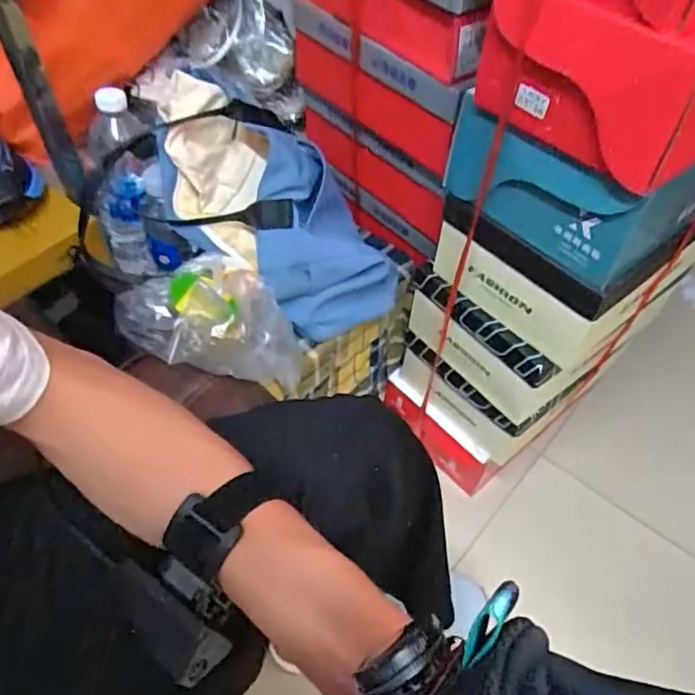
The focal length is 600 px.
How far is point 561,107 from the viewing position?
0.511 meters

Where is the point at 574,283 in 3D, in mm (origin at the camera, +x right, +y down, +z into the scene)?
(228, -63, 613)

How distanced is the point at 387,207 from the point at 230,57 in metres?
0.322

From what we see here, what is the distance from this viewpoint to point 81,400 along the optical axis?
1.080 ft

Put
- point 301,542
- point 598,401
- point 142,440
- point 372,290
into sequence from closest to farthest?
point 301,542 → point 142,440 → point 372,290 → point 598,401

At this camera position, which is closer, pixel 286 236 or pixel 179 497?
pixel 179 497

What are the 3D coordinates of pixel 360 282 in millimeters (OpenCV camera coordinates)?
(14, -72, 692)

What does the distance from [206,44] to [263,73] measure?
93 mm

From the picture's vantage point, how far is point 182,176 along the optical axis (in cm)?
67.9

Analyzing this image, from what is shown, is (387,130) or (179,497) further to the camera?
(387,130)

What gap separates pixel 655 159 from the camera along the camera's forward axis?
0.478m

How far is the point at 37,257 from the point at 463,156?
50.9 cm

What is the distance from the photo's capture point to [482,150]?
0.605 meters

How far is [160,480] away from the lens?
314 millimetres

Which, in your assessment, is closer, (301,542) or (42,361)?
(301,542)

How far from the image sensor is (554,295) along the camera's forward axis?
63.5 cm

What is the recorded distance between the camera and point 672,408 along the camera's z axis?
1.233 meters

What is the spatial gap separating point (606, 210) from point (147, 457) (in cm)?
43.4

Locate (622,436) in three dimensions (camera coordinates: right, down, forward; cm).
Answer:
(56.6, 18.6, 124.5)

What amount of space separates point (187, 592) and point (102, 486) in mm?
78

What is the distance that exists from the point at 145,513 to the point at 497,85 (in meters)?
0.462

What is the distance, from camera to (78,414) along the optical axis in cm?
32.8

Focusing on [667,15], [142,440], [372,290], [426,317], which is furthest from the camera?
[426,317]
